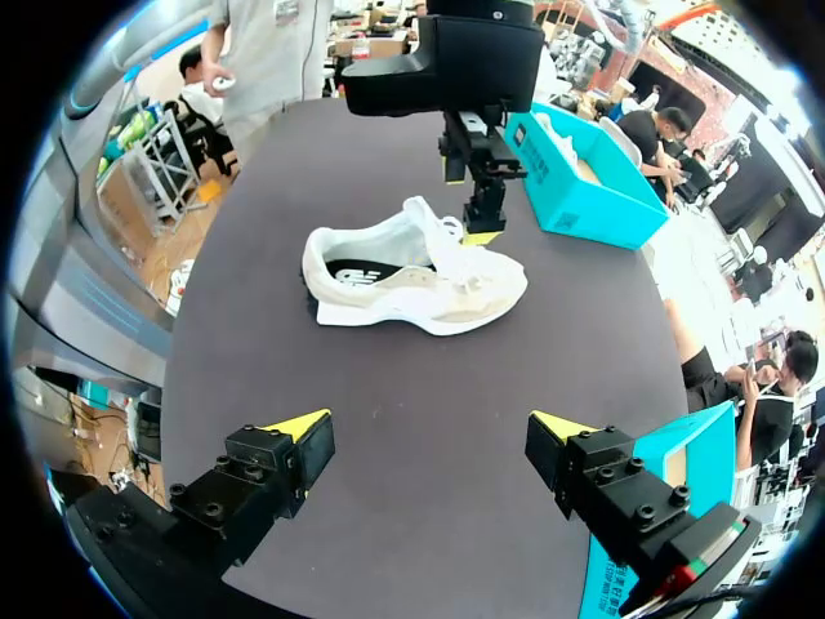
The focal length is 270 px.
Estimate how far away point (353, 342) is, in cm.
33.4
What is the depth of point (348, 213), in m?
0.420
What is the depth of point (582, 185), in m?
0.357
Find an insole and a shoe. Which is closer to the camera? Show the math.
Insole: pixel (351, 271), depth ≈ 32.6 cm
Shoe: pixel (440, 286), depth ≈ 29.0 cm
Depths: 29.0 < 32.6
Answer: shoe
